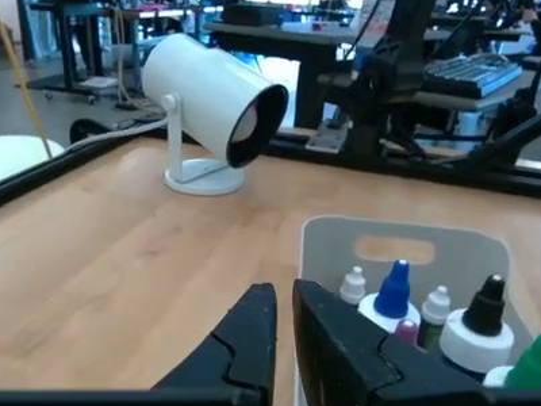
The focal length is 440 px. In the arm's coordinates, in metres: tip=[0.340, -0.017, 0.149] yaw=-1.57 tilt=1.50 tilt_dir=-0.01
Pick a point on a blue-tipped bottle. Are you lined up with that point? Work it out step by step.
Blue-tipped bottle: pixel (388, 307)
Spot straight below the gripper: below the picture
Gap right in the picture ≈ 0.063 m
Gap up in the picture ≈ 0.073 m
Picture right, in the arm's axes = (cos(yaw), sin(yaw)) = (cos(-1.57), sin(-1.57)) = (0.001, -1.000)
Picture up, in the arm's axes = (-sin(yaw), cos(yaw)) = (1.000, 0.001)
Move = gap right * picture right + gap up * picture up = 0.063 * (0.001, -1.000) + 0.073 * (1.000, 0.001) = (0.073, -0.063) m
New position = tip + move = (0.340, -0.017) + (0.073, -0.063) = (0.413, -0.080) m
Distance to move = sqrt(0.073^2 + (-0.063)^2) = 0.096 m
Lined up (within 0.02 m)? 0.096 >= 0.02, so no
